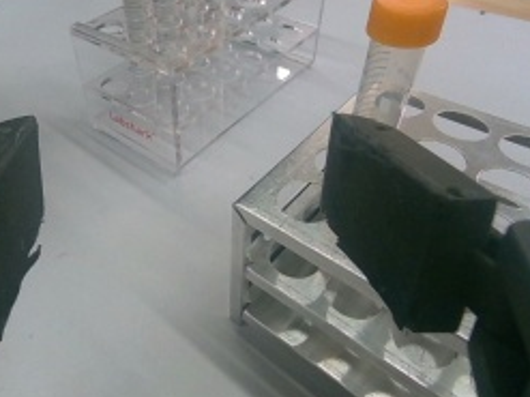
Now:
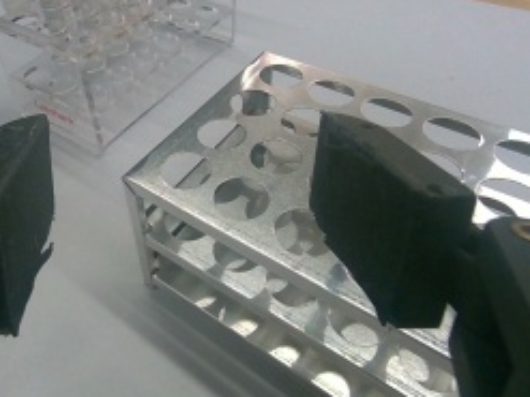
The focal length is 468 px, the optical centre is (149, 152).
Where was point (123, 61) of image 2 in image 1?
[202, 77]
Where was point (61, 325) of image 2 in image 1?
[139, 356]
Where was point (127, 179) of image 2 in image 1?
[238, 206]
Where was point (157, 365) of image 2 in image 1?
out of view
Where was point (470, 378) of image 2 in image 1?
on the gripper
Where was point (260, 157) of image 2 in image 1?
hidden
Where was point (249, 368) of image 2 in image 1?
out of view
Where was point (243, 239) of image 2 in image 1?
hidden
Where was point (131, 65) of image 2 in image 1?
[216, 81]
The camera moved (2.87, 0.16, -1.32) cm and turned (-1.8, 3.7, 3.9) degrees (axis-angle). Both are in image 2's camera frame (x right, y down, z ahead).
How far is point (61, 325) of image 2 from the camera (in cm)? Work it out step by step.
Match in image 1: (139, 356)
Lens distortion: small
Without the rotation = (139, 356) rotated by (1.8, -3.7, -3.9) degrees = (122, 340)
Disparity in x = 122 − 61 = 61 px
Pixels from centre = 122 − 149 = -27 px
Depth = (focal length × move right − pixels from centre × move ahead) / disparity = (468 × 2.87 − (-27) × (-1.32)) / 61 = (1343.16 − 35.64) / 61 = 1307.52 / 61 = 21.4 cm
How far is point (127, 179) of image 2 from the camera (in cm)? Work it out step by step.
Match in image 1: (238, 206)
Lens distortion: small
Without the rotation = (238, 206) rotated by (1.8, -3.7, -3.9) degrees = (210, 186)
Disparity in x = 210 − 127 = 83 px
Pixels from centre = 210 − 149 = 61 px
Depth = (focal length × move right − pixels from centre × move ahead) / disparity = (468 × 2.87 − 61 × (-1.32)) / 83 = (1343.16 − (-80.52)) / 83 = 1423.68 / 83 = 17.2 cm
